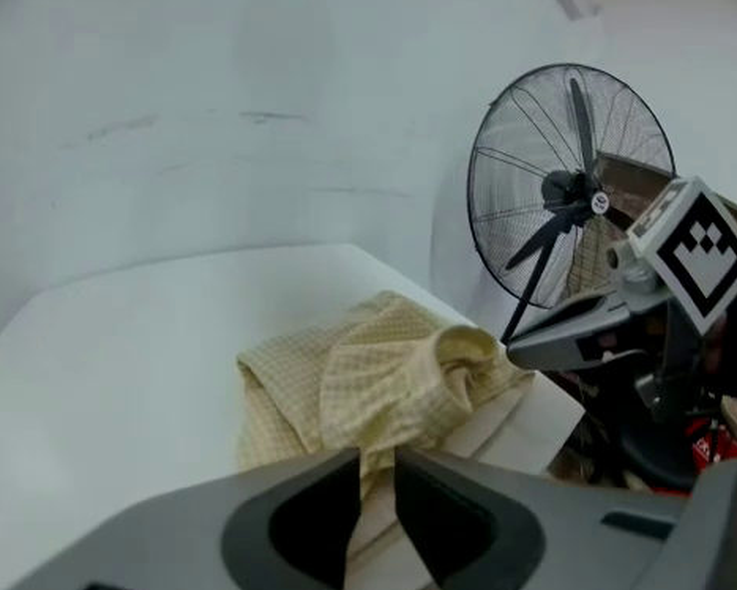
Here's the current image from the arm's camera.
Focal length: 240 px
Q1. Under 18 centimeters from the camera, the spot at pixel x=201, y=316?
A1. No.

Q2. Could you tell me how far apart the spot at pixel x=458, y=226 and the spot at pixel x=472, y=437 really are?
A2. 77.1 centimeters.

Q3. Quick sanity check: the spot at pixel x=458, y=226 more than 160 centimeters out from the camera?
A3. No.

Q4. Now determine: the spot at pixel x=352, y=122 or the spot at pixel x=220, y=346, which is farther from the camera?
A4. The spot at pixel x=352, y=122.

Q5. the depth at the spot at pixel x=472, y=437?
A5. 16.9 centimeters.

